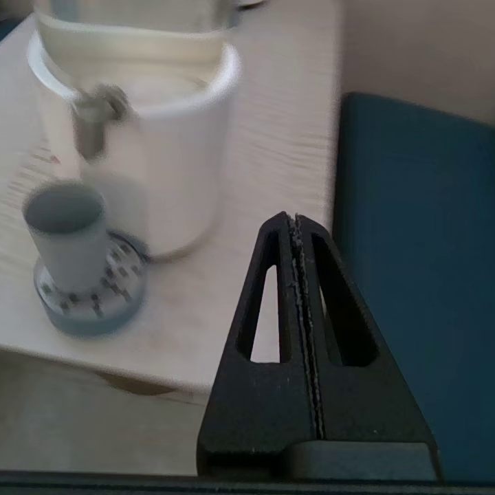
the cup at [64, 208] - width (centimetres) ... 6.7
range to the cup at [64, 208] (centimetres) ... 43.5
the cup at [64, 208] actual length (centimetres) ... 11.8
